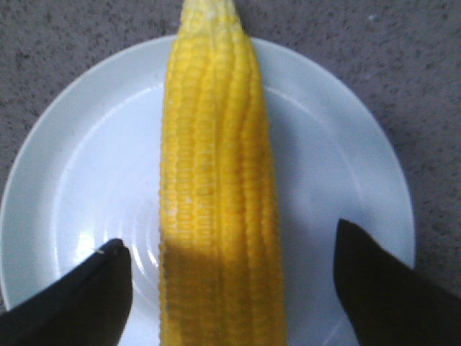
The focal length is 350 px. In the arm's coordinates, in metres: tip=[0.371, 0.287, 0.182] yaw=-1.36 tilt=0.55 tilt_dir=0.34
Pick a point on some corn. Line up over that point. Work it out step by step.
Corn: pixel (217, 180)
Spot straight below the gripper: (238, 260)
Offset right in the image ~ -0.007 m
Offset up in the image ~ 0.027 m
Image right, in the arm's axes = (cos(yaw), sin(yaw)) = (cos(-1.36), sin(-1.36)) = (0.209, -0.978)
Image up, in the arm's axes = (-sin(yaw), cos(yaw)) = (0.978, 0.209)
Move = offset right * image right + offset up * image up = -0.007 * (0.209, -0.978) + 0.027 * (0.978, 0.209) = (0.025, 0.012) m
New position = tip + move = (0.371, 0.287) + (0.025, 0.012) = (0.396, 0.299) m
Length of the move = sqrt(0.025**2 + 0.012**2) = 0.028 m
Lined up before moving (within 0.02 m)? 0.028 >= 0.02, so no
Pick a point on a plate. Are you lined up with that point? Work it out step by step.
Plate: pixel (94, 165)
Spot straight below the gripper: (238, 260)
Offset right in the image ~ -0.075 m
Offset up in the image ~ 0.044 m
Image right, in the arm's axes = (cos(yaw), sin(yaw)) = (cos(-1.36), sin(-1.36)) = (0.209, -0.978)
Image up, in the arm's axes = (-sin(yaw), cos(yaw)) = (0.978, 0.209)
Move = offset right * image right + offset up * image up = -0.075 * (0.209, -0.978) + 0.044 * (0.978, 0.209) = (0.027, 0.083) m
New position = tip + move = (0.371, 0.287) + (0.027, 0.083) = (0.398, 0.370) m
Length of the move = sqrt(0.027**2 + 0.083**2) = 0.087 m
Lined up (within 0.02 m)? 0.087 >= 0.02, so no
